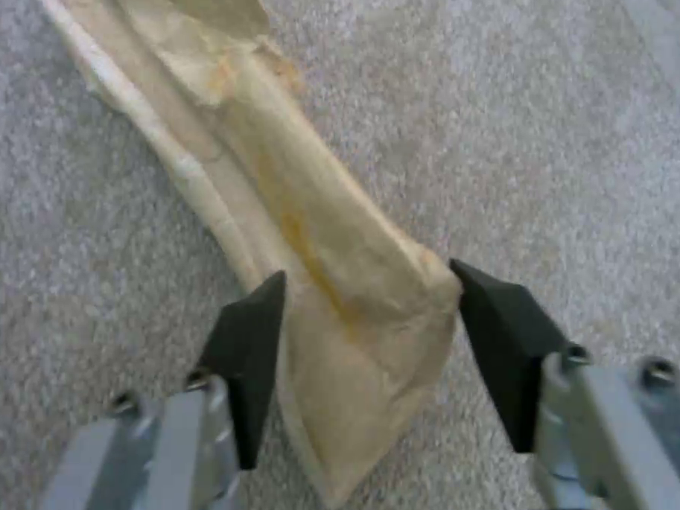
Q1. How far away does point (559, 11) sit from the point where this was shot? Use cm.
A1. 25.2

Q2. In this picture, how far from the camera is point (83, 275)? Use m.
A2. 0.122

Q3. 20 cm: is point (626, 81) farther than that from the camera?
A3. Yes.

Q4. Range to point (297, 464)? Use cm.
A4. 14.9

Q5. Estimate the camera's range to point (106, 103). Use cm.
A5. 13.8

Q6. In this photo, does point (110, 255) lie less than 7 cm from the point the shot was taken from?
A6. No.

